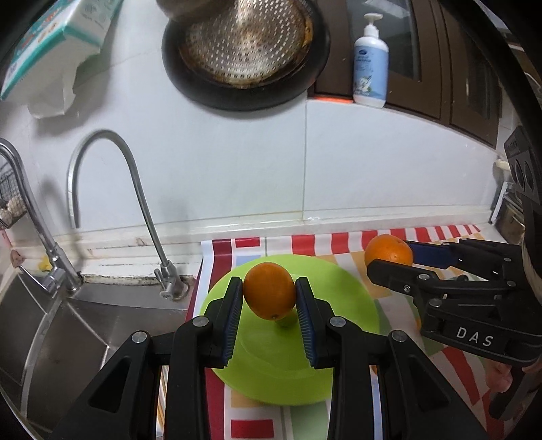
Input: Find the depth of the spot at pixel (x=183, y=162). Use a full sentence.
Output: Seen from the camera, the spot at pixel (x=183, y=162) lies at a depth of 28.7 centimeters.
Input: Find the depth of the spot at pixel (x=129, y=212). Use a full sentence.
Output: Seen from the camera, the spot at pixel (x=129, y=212) lies at a depth of 32.0 centimeters.
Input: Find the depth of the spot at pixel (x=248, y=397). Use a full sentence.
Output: Seen from the camera, the spot at pixel (x=248, y=397) lies at a depth of 16.2 centimeters.
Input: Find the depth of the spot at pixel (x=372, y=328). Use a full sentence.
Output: Seen from the camera, the spot at pixel (x=372, y=328) lies at a depth of 20.5 centimeters.
